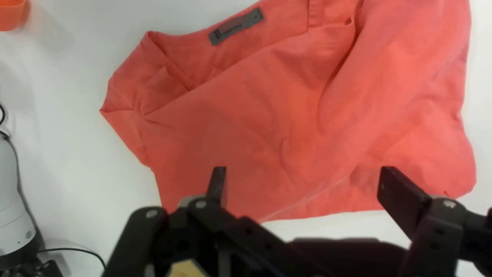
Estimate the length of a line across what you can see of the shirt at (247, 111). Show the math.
True size ≈ 41.1 cm
Edge pixels: (103, 116), (462, 105)
Apparent size = √((462 − 103)² + (116 − 105)²) = 359 px
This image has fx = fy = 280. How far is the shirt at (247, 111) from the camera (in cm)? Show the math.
Depth = focal length × true size ÷ apparent size = 280 × 41.1 ÷ 359 = 32.1 cm
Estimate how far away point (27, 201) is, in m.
0.508
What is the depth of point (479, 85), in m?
0.269
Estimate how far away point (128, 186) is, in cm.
43.4
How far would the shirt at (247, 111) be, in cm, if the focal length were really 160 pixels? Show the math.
Depth = focal length × true size ÷ apparent size = 160 × 41.1 ÷ 359 = 18.3 cm
